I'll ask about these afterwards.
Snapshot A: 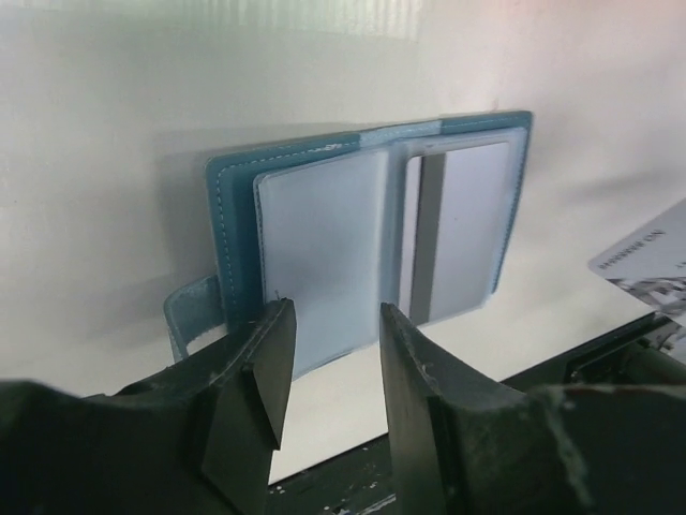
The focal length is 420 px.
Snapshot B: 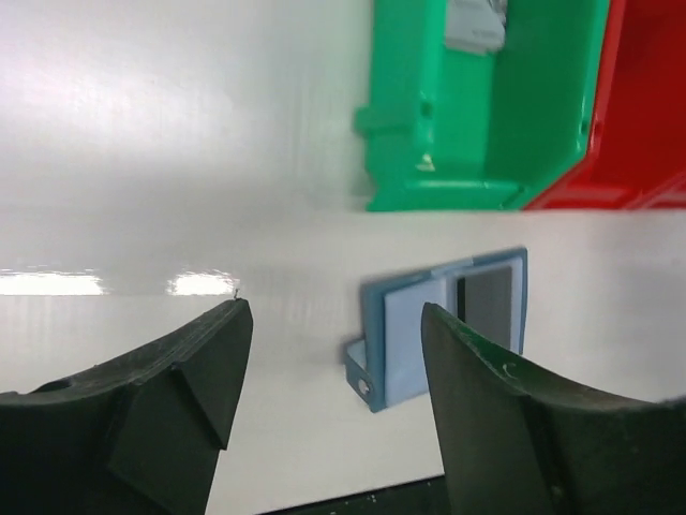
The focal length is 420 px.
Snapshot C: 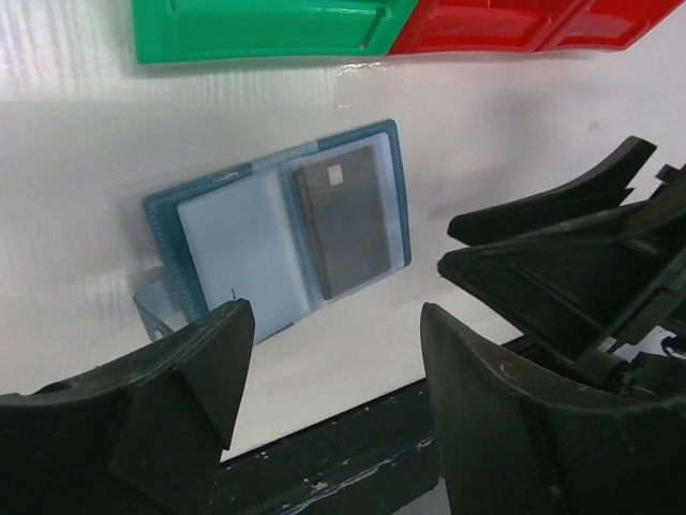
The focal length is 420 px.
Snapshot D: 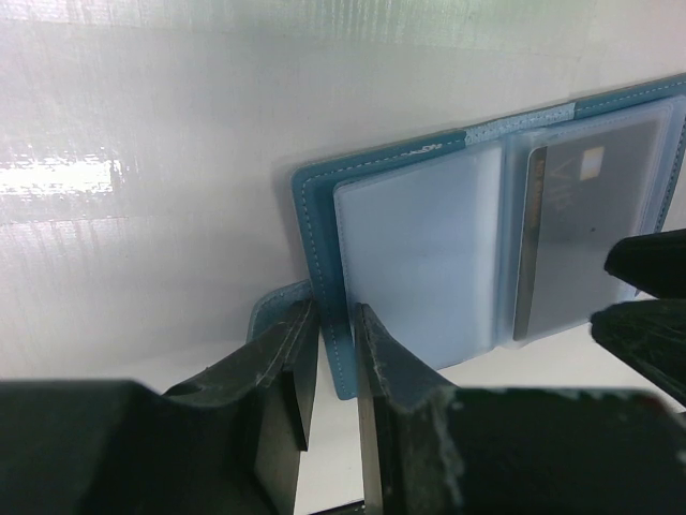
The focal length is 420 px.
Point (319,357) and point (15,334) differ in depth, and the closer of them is point (15,334).
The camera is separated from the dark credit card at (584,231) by 16 centimetres.
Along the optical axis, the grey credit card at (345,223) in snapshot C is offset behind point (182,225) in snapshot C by 6 centimetres.
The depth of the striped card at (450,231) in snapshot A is 19 centimetres.
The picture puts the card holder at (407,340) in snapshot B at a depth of 31 centimetres.
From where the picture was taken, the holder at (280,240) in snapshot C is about 23 centimetres away.
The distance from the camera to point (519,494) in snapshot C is 7 centimetres.
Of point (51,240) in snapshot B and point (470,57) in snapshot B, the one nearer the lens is point (51,240) in snapshot B.
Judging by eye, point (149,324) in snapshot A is 15 centimetres from the camera.
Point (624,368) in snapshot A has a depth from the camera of 40 centimetres.
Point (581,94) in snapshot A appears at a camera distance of 21 centimetres.
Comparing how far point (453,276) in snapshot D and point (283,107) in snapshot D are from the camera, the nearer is point (283,107) in snapshot D.
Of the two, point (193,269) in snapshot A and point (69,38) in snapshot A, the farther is point (193,269) in snapshot A.
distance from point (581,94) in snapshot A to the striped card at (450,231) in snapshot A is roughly 10 centimetres
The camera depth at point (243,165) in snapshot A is 13 centimetres.
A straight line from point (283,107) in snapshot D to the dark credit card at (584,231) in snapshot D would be 12 centimetres long.
